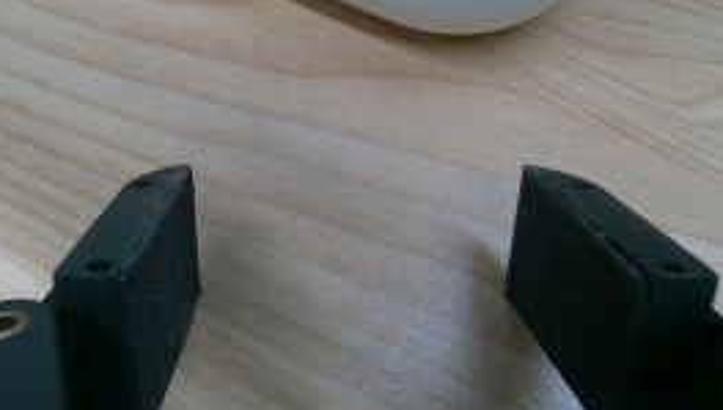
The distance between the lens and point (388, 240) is 11 cm.
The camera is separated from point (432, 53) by 13 cm.
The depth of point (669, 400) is 7 cm.
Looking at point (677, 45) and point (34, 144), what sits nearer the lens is point (34, 144).
